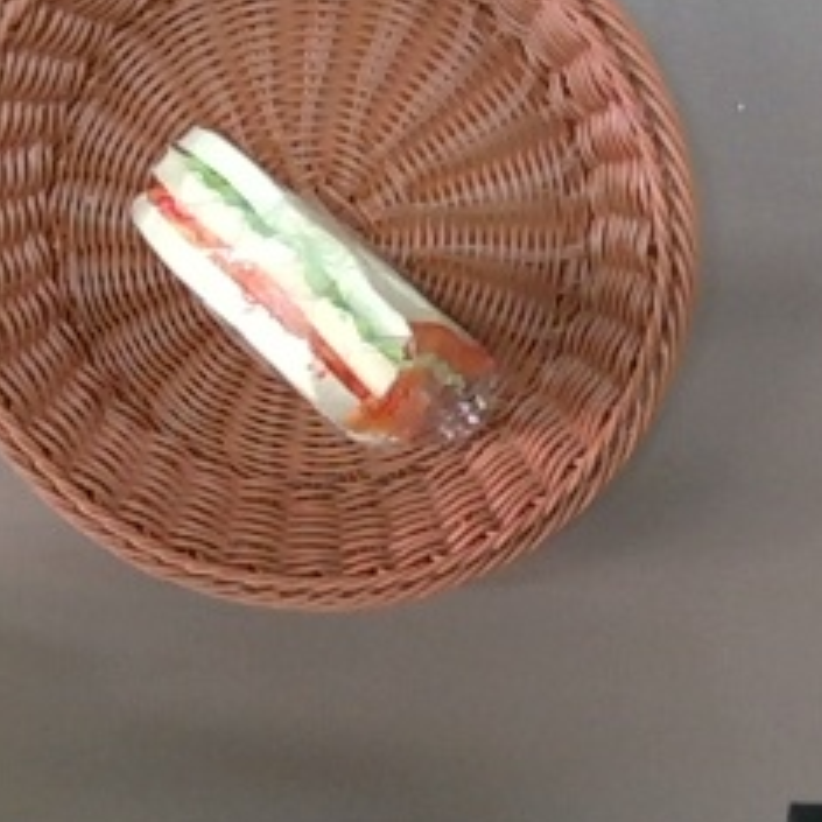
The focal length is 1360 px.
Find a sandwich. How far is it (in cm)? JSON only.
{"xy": [302, 288], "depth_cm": 47.2}
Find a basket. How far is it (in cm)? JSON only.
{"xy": [50, 417], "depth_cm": 54.6}
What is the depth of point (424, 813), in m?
0.628
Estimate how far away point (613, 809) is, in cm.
62.5
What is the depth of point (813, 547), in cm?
59.2
